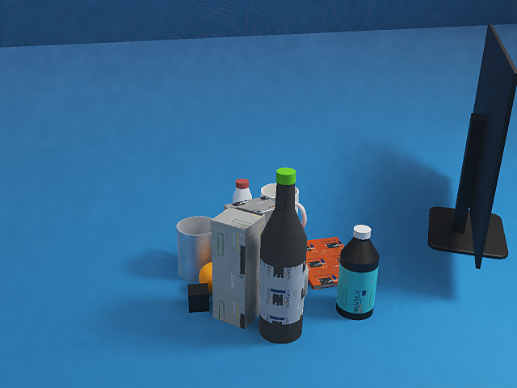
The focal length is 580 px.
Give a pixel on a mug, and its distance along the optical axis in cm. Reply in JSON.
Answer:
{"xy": [193, 246], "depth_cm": 112.1}

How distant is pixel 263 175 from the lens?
5.474 feet

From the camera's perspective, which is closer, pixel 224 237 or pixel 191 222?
pixel 224 237

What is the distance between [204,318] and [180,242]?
16.7cm

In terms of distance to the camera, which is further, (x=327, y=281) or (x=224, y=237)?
(x=327, y=281)

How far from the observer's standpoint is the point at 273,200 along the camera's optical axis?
1.281 m

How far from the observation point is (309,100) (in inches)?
95.13

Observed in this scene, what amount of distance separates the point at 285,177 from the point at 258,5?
10.481 ft

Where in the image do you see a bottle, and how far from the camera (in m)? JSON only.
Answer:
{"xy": [283, 266], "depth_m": 0.921}

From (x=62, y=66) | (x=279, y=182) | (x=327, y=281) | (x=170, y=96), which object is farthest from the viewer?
(x=62, y=66)

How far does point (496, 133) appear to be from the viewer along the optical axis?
103.2 cm

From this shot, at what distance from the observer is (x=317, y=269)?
1.186m

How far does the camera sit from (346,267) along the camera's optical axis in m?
1.016

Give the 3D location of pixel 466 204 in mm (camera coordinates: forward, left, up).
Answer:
(1306, -469, -23)

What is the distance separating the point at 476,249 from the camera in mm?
1100

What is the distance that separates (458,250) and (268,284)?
53.1 cm

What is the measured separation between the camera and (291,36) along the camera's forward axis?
3895 mm

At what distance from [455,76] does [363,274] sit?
2.149 metres

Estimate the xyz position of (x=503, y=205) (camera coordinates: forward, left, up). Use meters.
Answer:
(1.501, -0.636, -0.030)
